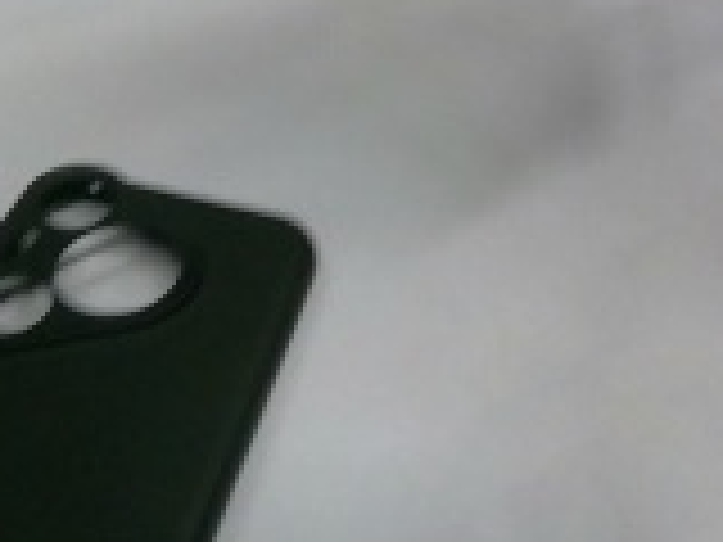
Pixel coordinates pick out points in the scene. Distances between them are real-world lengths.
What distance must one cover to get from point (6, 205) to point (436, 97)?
0.435 feet

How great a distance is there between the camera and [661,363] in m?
0.237

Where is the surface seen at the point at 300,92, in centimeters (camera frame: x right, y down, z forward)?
(-1.9, -5.6, 30.1)

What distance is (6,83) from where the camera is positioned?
0.292 metres

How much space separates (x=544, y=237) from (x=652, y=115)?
2.81 inches

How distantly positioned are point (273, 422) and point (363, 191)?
0.263 feet

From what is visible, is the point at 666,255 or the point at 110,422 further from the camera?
the point at 666,255

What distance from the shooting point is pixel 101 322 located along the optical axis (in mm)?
215

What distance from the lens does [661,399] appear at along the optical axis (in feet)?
0.753

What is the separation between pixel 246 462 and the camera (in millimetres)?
208

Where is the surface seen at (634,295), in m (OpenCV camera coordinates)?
(0.067, 0.006, 0.251)

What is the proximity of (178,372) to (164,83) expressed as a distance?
0.399ft

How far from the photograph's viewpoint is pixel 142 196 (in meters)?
0.246

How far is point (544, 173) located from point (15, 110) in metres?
0.156

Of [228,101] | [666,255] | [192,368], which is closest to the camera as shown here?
[192,368]

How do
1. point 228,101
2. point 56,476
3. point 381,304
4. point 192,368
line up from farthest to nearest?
point 228,101, point 381,304, point 192,368, point 56,476

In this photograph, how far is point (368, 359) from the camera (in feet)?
0.753

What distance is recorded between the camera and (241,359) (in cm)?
21.4

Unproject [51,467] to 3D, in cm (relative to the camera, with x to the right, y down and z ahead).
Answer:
(-6.0, 3.8, 19.0)

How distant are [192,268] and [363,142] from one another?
3.09 inches

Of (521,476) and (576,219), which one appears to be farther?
(576,219)

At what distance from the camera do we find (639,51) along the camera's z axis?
1.093 feet

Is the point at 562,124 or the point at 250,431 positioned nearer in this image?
the point at 250,431
